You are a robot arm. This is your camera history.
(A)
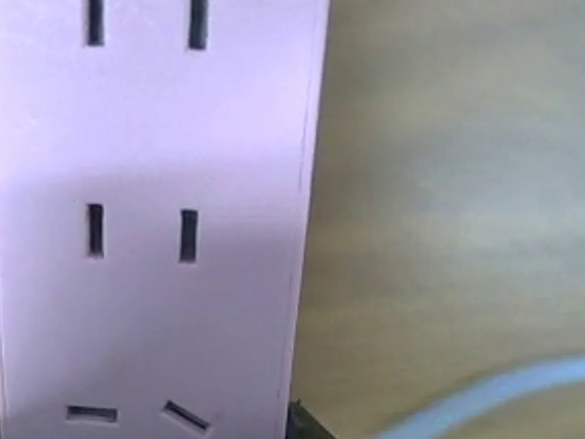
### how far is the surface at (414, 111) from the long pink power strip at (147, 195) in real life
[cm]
Approximately 5.8 cm.

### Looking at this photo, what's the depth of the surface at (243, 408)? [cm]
About 11.4 cm.

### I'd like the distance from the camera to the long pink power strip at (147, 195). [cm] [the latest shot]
That's 10.5 cm.

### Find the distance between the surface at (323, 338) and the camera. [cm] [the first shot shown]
It's about 15.8 cm away.

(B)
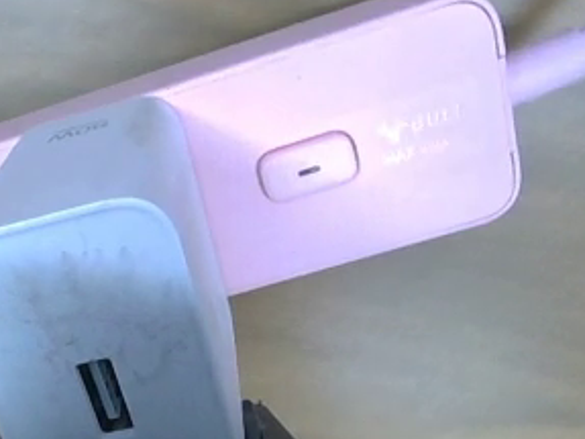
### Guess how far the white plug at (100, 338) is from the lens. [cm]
10.0 cm from the camera.

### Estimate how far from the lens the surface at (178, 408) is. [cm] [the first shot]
Maybe 11.5 cm.

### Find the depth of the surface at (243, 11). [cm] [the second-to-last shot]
Close to 10.0 cm.

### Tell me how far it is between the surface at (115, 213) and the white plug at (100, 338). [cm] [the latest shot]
Roughly 1.7 cm.

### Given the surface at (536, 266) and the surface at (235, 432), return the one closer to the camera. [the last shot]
The surface at (235, 432) is the nearer one.

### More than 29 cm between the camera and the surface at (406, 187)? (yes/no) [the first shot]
No.

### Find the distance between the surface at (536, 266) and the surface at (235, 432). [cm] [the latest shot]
roughly 11.0 cm

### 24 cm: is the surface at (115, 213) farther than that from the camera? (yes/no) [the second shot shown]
No.

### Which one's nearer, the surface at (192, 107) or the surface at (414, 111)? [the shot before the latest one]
The surface at (192, 107), by the look of it.

